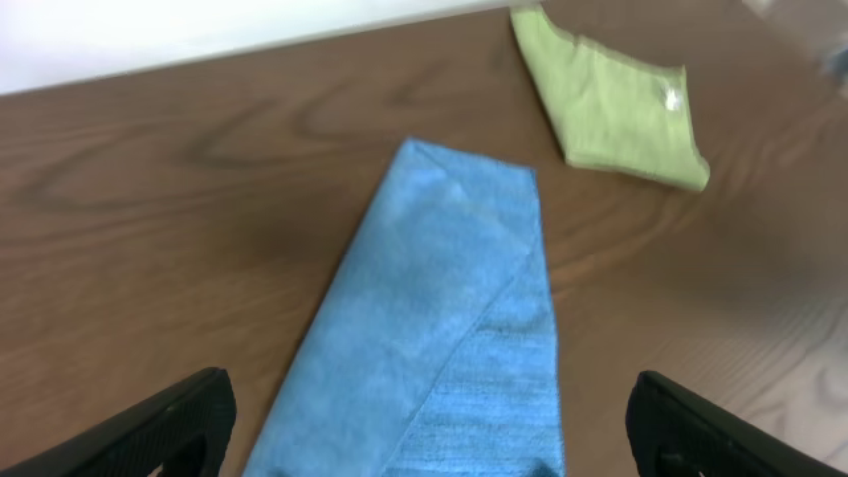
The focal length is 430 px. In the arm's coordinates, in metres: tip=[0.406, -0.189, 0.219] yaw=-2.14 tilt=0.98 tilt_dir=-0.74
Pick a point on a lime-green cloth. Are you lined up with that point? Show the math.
Lime-green cloth: pixel (623, 125)
Going straight down, the gripper lands at: (346, 444)
Gap right in the image ≈ 0.260 m
Gap up in the image ≈ 0.312 m
Image right, in the arm's axes = (cos(yaw), sin(yaw)) = (cos(-2.14), sin(-2.14)) = (-0.539, -0.842)
Image up, in the arm's axes = (-sin(yaw), cos(yaw)) = (0.842, -0.539)
Move = gap right · image right + gap up · image up = 0.260 · (-0.539, -0.842) + 0.312 · (0.842, -0.539) = (0.123, -0.387) m
Goal = tip + move = (0.406, -0.189) + (0.123, -0.387) = (0.529, -0.576) m
Length of the move = √(0.123² + (-0.387)²) = 0.406 m
Lined up (within 0.02 m)? 0.406 ≥ 0.02, so no
